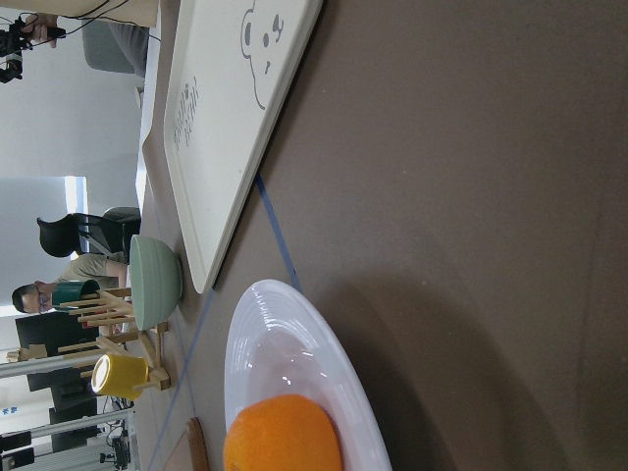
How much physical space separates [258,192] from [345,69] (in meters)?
0.146

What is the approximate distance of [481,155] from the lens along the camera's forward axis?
0.166m

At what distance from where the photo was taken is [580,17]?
13.2cm

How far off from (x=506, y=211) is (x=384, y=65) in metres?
0.096

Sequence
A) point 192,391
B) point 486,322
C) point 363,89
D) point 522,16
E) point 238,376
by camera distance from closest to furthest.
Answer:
1. point 522,16
2. point 486,322
3. point 363,89
4. point 238,376
5. point 192,391

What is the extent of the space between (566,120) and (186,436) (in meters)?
0.601

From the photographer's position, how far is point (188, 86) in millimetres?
526

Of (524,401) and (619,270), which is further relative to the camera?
(524,401)

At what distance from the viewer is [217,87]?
1.416 feet

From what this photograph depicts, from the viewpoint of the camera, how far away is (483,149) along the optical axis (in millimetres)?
165

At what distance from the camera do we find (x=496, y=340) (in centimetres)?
16.5

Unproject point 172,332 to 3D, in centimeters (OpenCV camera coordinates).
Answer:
(-22.8, 15.8, 72.7)

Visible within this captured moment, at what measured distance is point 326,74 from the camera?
0.850 ft

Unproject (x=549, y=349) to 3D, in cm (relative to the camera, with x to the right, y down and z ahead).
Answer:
(7.6, 3.8, 14.6)

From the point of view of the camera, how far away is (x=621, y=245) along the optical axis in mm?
125

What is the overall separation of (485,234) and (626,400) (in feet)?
0.219

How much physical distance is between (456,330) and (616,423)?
0.062 meters

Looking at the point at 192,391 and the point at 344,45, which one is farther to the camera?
the point at 192,391

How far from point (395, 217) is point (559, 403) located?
0.100m

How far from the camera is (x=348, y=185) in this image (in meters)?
0.245

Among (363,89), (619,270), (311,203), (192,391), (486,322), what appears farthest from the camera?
(192,391)

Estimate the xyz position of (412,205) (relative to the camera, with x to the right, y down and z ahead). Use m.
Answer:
(0.044, -0.013, 0.201)
